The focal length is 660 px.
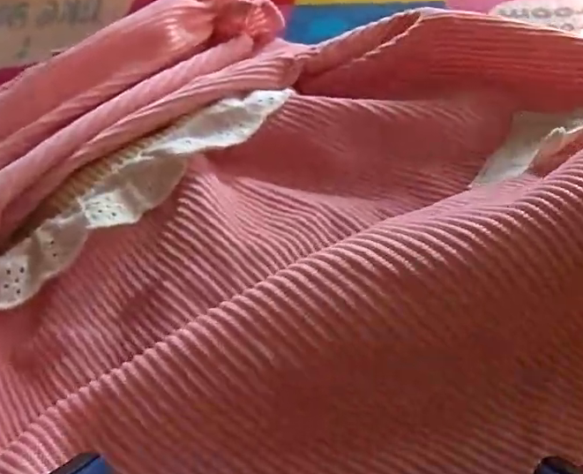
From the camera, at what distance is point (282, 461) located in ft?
0.46

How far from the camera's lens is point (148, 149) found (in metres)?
0.25

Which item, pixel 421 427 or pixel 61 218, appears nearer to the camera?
pixel 421 427

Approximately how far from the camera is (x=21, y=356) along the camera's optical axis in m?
0.21

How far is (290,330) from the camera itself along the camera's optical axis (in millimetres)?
145

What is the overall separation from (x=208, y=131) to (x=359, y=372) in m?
0.15

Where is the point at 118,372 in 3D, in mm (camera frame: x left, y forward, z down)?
(40, 148, 31)

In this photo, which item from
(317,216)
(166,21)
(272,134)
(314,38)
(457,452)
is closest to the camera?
(457,452)

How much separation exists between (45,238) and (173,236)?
5.0cm

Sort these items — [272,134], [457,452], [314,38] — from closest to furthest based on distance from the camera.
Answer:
[457,452], [272,134], [314,38]

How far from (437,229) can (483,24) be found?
5.93 inches

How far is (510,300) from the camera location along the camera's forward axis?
0.15 m

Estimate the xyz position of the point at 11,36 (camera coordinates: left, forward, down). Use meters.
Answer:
(0.209, 0.448, -0.153)

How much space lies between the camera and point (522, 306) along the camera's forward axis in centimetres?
14.6

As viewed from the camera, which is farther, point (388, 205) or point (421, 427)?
point (388, 205)

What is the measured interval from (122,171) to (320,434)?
5.66 inches

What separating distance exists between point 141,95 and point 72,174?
0.156 feet

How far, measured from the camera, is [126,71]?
28.6cm

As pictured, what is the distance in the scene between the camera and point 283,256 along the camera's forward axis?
8.38 inches

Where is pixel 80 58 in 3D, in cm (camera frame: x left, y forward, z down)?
(9.3, 27.5, -8.0)

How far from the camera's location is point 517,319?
147mm

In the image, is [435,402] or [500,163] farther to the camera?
[500,163]

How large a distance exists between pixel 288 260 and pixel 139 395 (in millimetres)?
80
